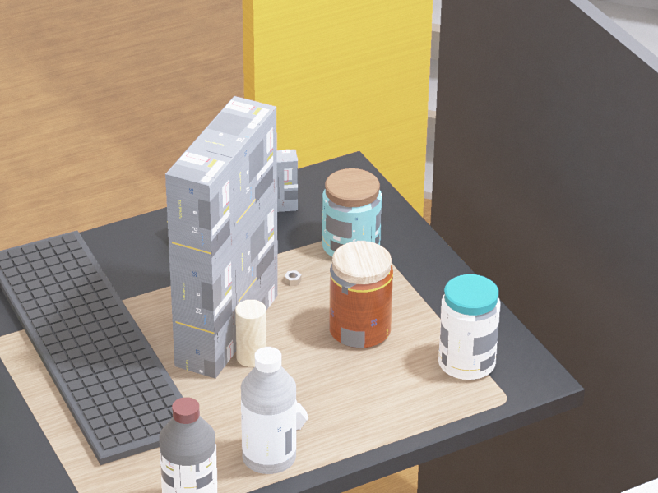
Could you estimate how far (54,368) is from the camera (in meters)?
2.484

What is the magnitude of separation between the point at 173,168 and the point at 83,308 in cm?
31.8

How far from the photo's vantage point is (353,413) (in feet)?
8.017

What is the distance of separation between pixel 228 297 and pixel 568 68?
0.527 metres

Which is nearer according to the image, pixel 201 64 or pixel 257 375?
pixel 257 375

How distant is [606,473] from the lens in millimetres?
2778

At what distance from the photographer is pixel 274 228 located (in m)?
2.549

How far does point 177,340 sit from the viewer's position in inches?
97.70

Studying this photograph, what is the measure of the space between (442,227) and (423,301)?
16.79 inches

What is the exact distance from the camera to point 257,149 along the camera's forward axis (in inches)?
95.55

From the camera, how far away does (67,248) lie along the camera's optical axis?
105.27 inches

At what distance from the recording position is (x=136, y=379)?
8.087 feet

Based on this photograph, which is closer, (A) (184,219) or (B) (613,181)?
(A) (184,219)

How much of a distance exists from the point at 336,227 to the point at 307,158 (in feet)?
3.857

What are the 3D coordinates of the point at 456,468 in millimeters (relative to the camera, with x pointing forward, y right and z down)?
(3229, 205, 357)

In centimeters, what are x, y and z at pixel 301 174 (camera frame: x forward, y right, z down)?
(284.5, -3.9, -10.2)

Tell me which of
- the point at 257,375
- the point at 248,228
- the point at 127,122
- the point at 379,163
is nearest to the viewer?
the point at 257,375
